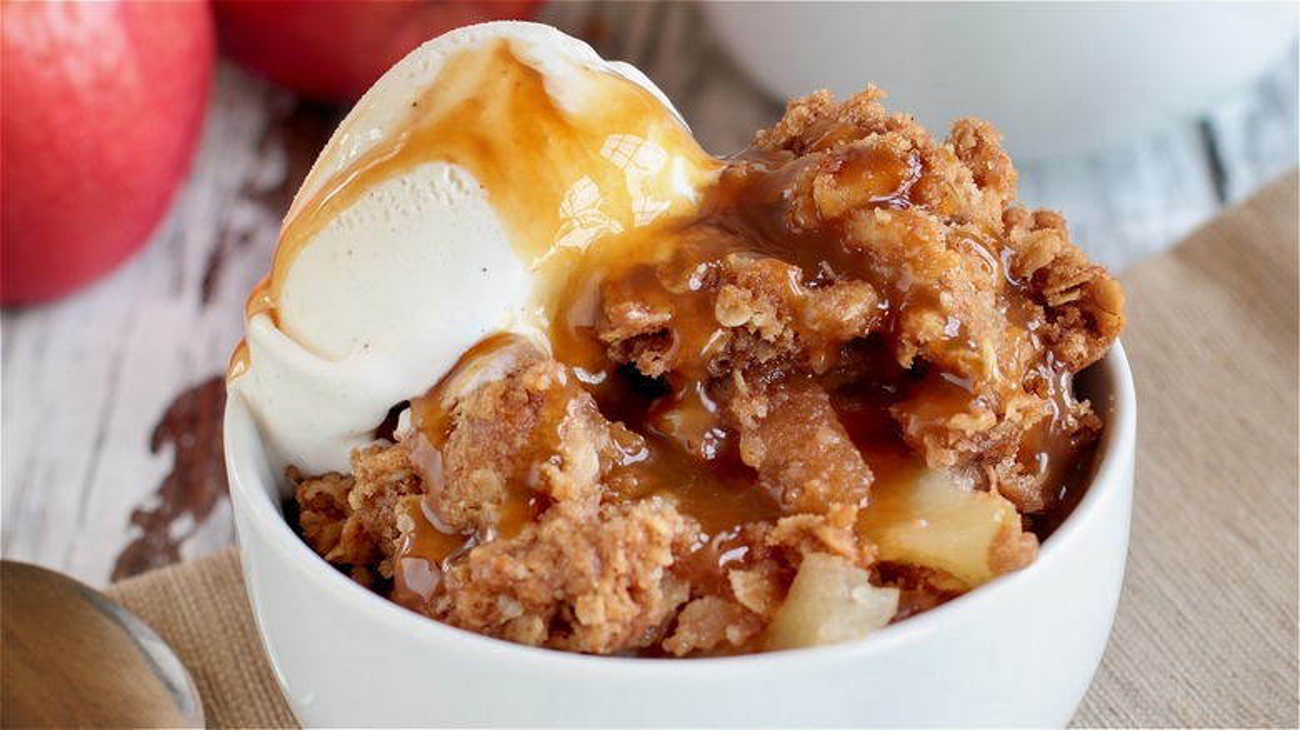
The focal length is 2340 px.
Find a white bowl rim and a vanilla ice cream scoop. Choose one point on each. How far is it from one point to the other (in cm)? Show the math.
White bowl rim: at (677, 667), depth: about 24.8 cm
Vanilla ice cream scoop: at (450, 225), depth: about 27.9 cm
Gap across the image: about 5.5 cm
Depth gap = 27.9 - 24.8 = 3.1 cm
Total distance = sqrt(gap across the image^2 + depth gap^2) = sqrt(5.5^2 + 3.1^2) = 6.3 cm
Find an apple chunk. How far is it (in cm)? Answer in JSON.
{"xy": [947, 529], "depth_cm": 26.3}
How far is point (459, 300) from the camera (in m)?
0.28
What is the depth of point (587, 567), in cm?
25.6
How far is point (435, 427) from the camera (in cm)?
27.2
